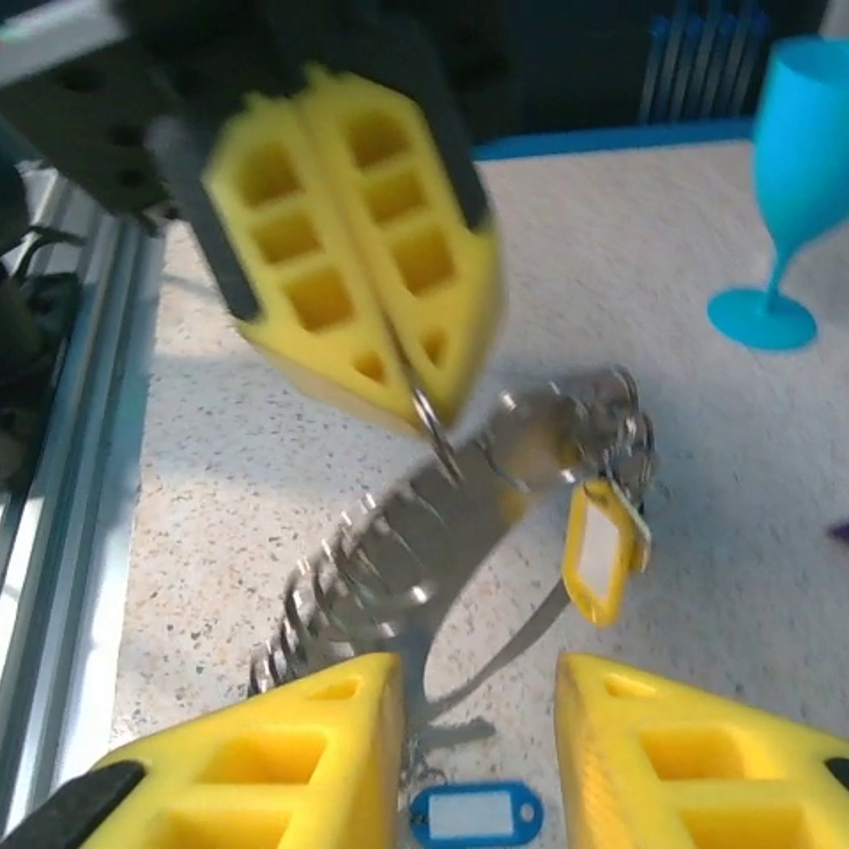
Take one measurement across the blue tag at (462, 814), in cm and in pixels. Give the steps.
True size ~ 4.9 cm
Edge pixels: (409, 814), (543, 814)
Size in the image = 543 - 409 = 134 px
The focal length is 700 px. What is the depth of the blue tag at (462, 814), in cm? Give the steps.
Distance = focal length * true size / size in the image = 700 * 4.9 / 134 = 25.6 cm
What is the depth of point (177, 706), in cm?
27.8
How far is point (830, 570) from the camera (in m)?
0.334
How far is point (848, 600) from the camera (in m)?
0.322
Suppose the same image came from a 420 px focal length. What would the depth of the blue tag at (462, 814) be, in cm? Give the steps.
Distance = focal length * true size / size in the image = 420 * 4.9 / 134 = 15.4 cm
